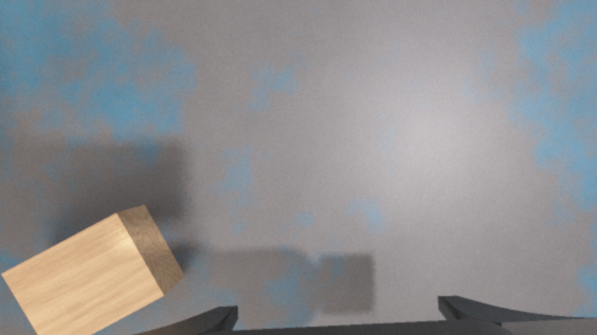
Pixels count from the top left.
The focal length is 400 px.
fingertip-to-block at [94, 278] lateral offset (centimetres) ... left 11.1
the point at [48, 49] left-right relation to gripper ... left
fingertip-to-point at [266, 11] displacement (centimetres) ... left 3.6, then up 13.3, then forward 6.9
